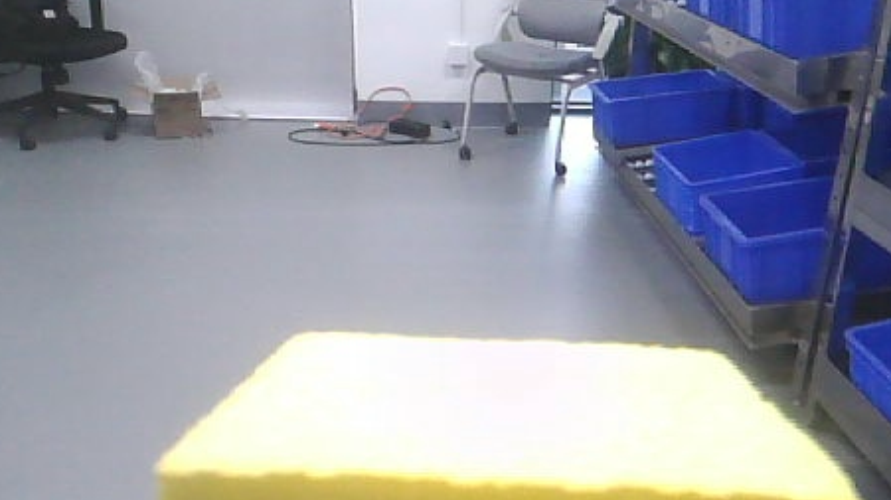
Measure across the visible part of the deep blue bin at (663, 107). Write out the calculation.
True span ≈ 48.5 cm
Opposite edges: (594, 115), (733, 100)
Span in pixels = √((733 - 594)² + (115 - 100)²) = 140 px
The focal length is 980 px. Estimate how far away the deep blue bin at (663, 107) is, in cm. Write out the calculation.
Distance from the camera = focal length · true span / span in pixels = 980 · 48.5 / 140 = 339.5 cm
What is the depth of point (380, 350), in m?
0.097
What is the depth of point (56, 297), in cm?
262.1
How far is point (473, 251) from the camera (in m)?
3.011
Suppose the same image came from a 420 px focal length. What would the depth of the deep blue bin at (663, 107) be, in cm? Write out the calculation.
Distance from the camera = focal length · true span / span in pixels = 420 · 48.5 / 140 = 145.5 cm
